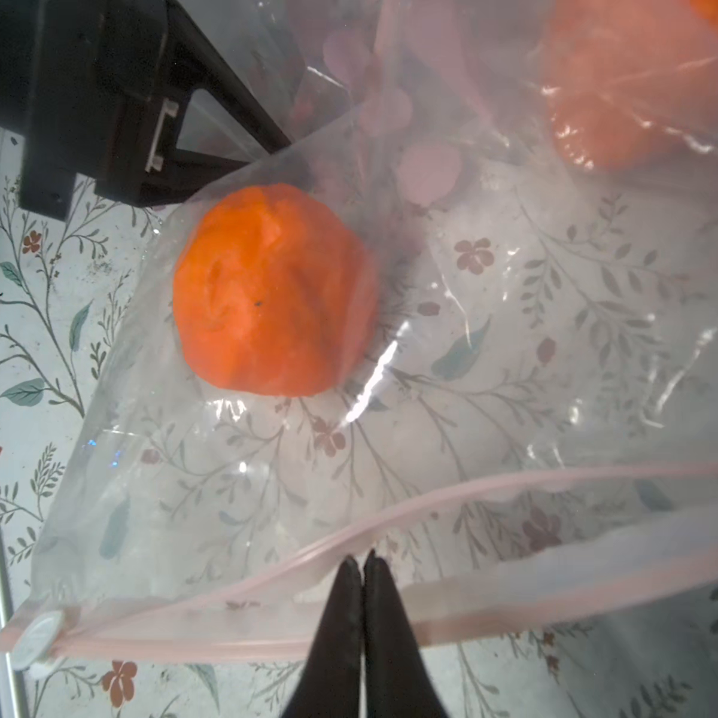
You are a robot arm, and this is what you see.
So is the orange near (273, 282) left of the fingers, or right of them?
left
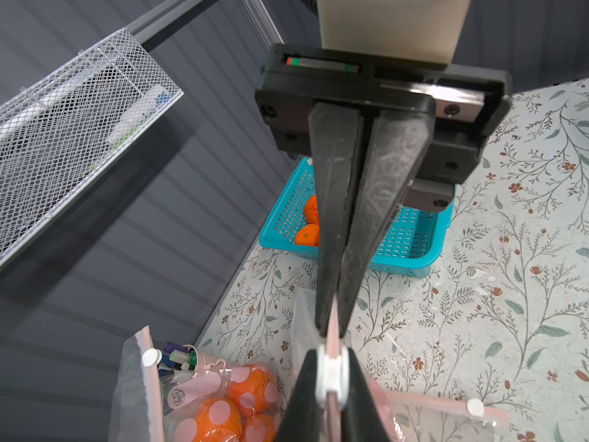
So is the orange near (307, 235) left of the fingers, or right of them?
left
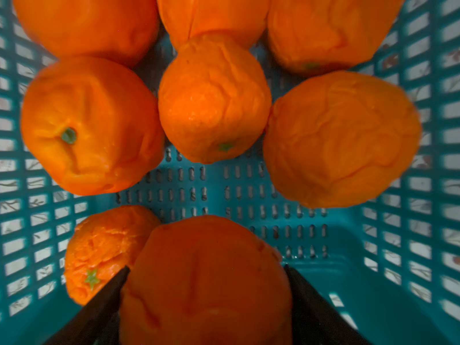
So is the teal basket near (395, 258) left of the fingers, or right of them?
right
